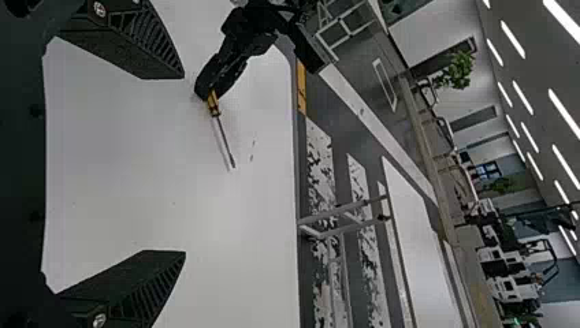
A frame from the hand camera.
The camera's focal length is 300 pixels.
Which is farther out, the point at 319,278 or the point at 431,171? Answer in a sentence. The point at 431,171 lies farther out.
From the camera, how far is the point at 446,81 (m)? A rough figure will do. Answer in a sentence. It's about 7.4 m away.
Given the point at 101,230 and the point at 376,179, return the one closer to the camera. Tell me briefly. Should be the point at 101,230.
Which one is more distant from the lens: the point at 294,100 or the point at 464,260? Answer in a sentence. That's the point at 464,260.
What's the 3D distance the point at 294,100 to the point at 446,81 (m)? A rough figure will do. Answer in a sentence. My estimate is 6.3 m.
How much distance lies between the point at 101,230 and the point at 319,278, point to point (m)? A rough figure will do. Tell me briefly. Straight line: 1.8 m.
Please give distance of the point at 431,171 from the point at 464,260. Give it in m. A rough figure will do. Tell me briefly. roughly 1.9 m
